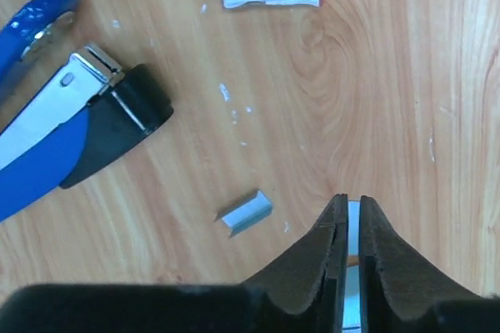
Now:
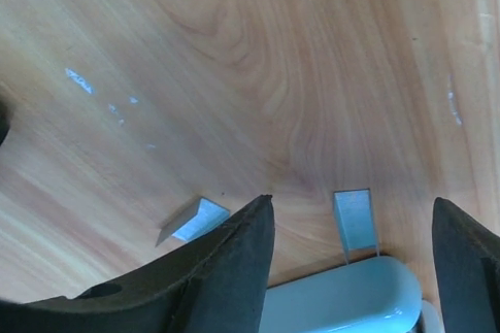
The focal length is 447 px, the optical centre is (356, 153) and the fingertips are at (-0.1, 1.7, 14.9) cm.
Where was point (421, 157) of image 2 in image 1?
[407, 181]
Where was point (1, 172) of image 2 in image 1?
[136, 147]
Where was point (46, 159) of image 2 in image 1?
[172, 141]
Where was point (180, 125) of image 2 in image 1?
[269, 131]
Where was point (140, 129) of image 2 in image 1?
[243, 130]
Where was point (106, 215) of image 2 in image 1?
[185, 195]
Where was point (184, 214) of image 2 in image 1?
[238, 203]
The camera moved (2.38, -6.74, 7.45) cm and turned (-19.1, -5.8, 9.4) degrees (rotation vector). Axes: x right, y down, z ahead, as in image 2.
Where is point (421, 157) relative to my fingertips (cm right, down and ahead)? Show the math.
Match in image 1: (407, 181)
Lens distortion: small
With the camera's turn undone = (407, 181) rotated by (19.1, 5.8, -9.4) degrees = (448, 15)
Shift in y = 15 - 157 = -142 px
Pixels from centre = 15 - 153 = -138 px
Depth = (focal length · move down - pixels from centre · move ahead) / shift = (447 · (-6.74) - (-138) · 7.45) / (-142) = (-3012.78 - (-1028.1)) / (-142) = -1984.68 / (-142) = 14.0 cm
Right of the camera = (x - centre x) · depth / focal length = (421 - 356) · 14.0 / 447 = 2.0 cm
Down from the camera = (y - centre y) · depth / focal length = (157 - 153) · 14.0 / 447 = 0.1 cm
Offset = (right, down, depth) - fingertips = (2.0, 0.1, 14.0) - (-0.1, 1.7, 14.9) = (2.1, -1.6, -0.9) cm
Would closing now pinch that exact spot? no
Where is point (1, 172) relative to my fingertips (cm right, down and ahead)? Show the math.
Match in image 1: (136, 147)
Lens distortion: small
With the camera's turn undone = (136, 147) rotated by (19.1, 5.8, -9.4) degrees = (171, 30)
Shift in x = 171 - 1 = 170 px
Pixels from centre = 171 - 356 = -185 px
Depth = (focal length · move right - pixels from centre · move ahead) / shift = (447 · 2.38 - (-185) · 7.45) / 170 = (1063.86 - (-1378.25)) / 170 = 2442.11 / 170 = 14.4 cm
Right of the camera ≈ -11.6 cm
Down from the camera ≈ 0.6 cm
Offset = (right, down, depth) - fingertips = (-11.6, 0.6, 14.4) - (-0.1, 1.7, 14.9) = (-11.5, -1.1, -0.5) cm
Would closing now pinch that exact spot? no
